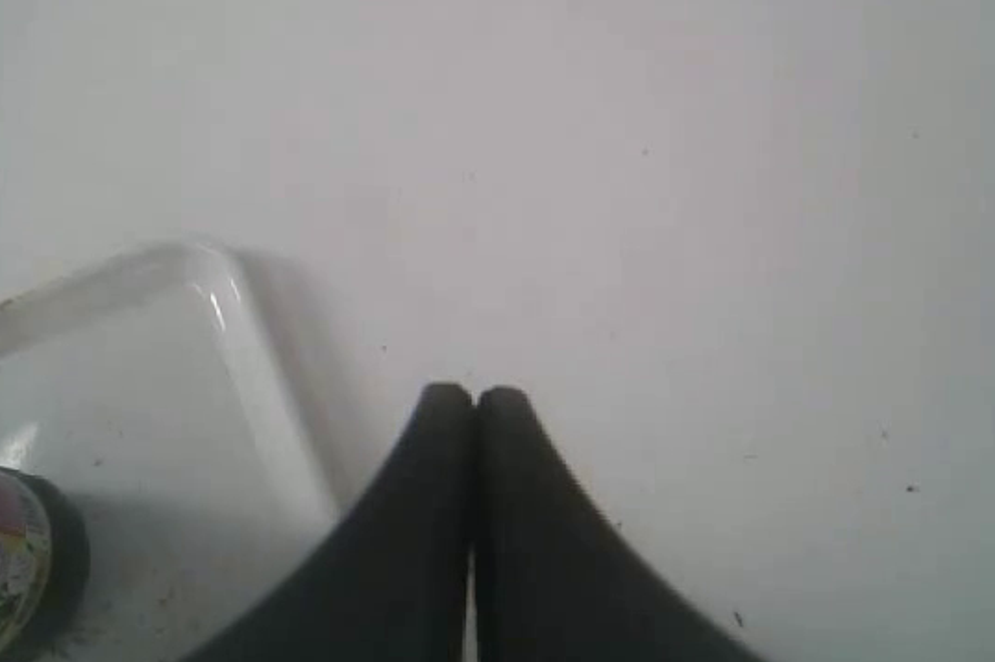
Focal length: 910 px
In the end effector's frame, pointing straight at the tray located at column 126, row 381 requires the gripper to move down.
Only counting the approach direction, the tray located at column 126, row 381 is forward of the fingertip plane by 0.200 metres.
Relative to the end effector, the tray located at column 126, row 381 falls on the left.
